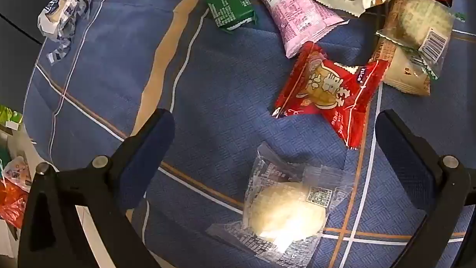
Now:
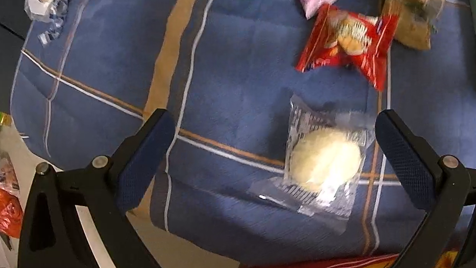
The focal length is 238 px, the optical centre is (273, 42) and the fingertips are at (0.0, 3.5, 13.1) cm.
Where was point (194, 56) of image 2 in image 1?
[175, 90]
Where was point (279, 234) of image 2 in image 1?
out of view
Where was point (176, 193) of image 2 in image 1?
[152, 218]
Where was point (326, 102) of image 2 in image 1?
[300, 151]
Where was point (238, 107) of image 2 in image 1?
[212, 146]
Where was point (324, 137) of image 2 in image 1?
[282, 195]
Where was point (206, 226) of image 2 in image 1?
[176, 252]
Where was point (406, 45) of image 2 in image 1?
[401, 90]
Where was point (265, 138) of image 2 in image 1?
[234, 180]
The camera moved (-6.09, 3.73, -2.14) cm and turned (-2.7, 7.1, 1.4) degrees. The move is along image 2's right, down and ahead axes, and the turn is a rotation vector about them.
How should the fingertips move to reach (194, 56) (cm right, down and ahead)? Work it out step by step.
Match in image 1: (175, 90)
Lens distortion: too large to triangulate
Depth by eye ≈ 30.5 cm
Right of the camera ≈ -10.5 cm
Down from the camera ≈ 1.9 cm
Offset = (right, down, depth) - fingertips = (-10.5, 1.9, 30.5) - (0.0, 3.5, 13.1) = (-10.5, -1.6, 17.4) cm
Between the fingers? no
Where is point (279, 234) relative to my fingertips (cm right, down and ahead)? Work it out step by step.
Match in image 1: out of view, so can't triangulate
Depth by eye ≈ 21.1 cm
Right of the camera ≈ 0.7 cm
Down from the camera ≈ 22.3 cm
Offset = (right, down, depth) - fingertips = (0.7, 22.3, 21.1) - (0.0, 3.5, 13.1) = (0.7, 18.8, 8.0) cm
Between the fingers? no
